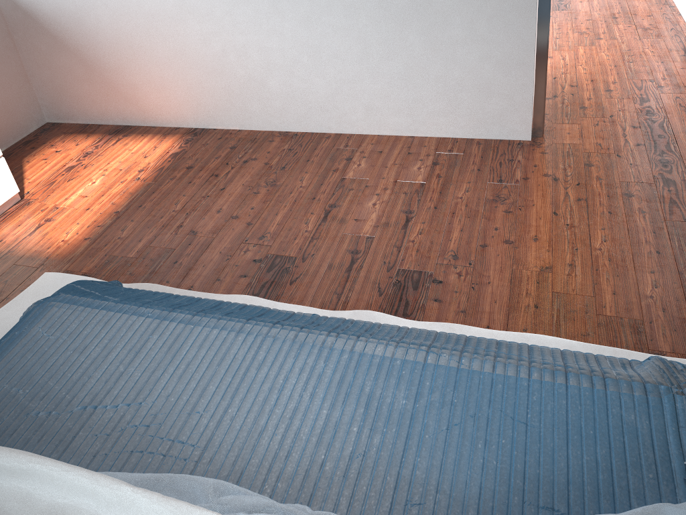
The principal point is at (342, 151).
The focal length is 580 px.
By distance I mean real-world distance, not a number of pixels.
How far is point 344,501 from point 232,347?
0.51 meters

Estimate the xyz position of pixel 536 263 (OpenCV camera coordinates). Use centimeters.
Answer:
(70, 40, 210)

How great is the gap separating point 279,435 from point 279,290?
87cm

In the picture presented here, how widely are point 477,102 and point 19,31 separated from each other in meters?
2.69

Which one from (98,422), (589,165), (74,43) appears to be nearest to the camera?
(98,422)

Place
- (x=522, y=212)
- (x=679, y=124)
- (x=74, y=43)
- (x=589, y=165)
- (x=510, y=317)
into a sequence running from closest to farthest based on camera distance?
1. (x=510, y=317)
2. (x=522, y=212)
3. (x=589, y=165)
4. (x=679, y=124)
5. (x=74, y=43)

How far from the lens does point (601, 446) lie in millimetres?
1175

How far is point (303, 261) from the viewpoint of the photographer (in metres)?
2.26

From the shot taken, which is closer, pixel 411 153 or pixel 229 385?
pixel 229 385

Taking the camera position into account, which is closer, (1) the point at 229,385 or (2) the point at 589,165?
(1) the point at 229,385

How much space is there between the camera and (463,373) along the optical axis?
1.37 m

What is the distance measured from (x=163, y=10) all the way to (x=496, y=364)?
2493 millimetres

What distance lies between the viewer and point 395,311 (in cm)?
197

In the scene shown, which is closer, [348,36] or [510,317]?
[510,317]

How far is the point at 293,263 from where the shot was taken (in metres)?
2.26

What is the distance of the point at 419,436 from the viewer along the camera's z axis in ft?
4.07

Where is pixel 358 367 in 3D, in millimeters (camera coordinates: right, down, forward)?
(37, 523, 1419)

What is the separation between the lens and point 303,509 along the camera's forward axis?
3.62 ft

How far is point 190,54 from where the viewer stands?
10.5 ft

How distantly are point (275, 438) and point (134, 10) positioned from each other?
2.53 metres

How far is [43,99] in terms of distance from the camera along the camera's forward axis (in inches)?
145

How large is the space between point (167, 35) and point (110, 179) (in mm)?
824

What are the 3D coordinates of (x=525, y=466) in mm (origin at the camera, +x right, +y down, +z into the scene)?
(363, 625, 1161)
